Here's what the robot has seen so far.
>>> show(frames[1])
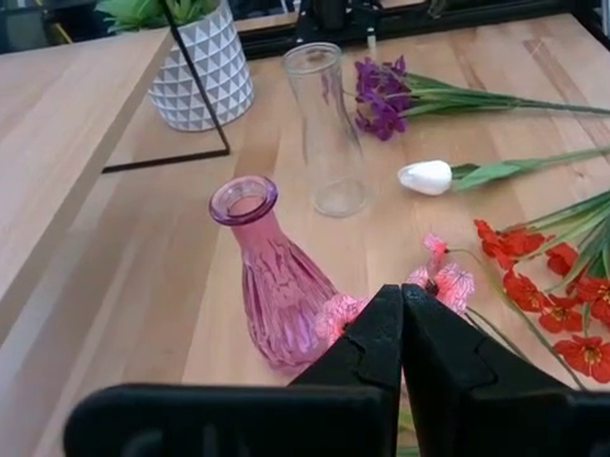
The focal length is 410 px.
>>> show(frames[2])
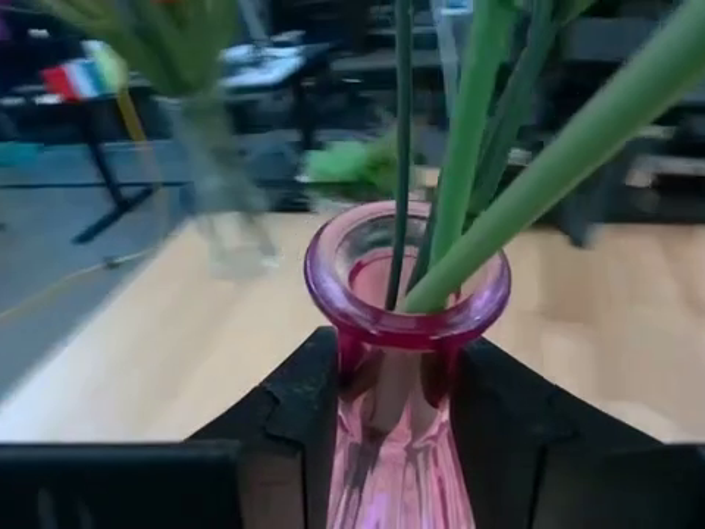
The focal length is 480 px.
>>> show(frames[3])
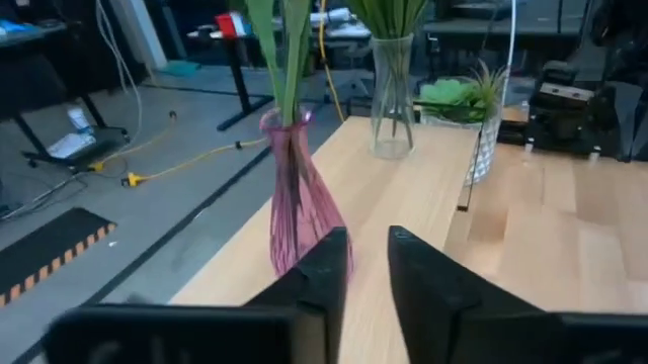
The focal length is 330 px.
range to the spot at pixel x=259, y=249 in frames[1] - 0.227 metres
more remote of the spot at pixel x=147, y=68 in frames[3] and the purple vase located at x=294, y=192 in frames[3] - the spot at pixel x=147, y=68 in frames[3]
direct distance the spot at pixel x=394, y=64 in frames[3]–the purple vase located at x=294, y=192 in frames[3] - 0.223 metres
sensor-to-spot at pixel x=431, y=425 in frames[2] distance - 0.097 metres
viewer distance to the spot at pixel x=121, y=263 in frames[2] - 2.382 metres
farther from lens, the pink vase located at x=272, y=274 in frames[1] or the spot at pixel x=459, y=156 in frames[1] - the spot at pixel x=459, y=156 in frames[1]
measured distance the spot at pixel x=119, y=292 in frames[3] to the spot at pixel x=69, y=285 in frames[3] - 0.305 metres
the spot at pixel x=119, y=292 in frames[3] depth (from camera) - 1.564 metres
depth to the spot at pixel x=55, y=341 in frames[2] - 1.945 metres
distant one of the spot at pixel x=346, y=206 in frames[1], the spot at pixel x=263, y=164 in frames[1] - the spot at pixel x=263, y=164 in frames[1]
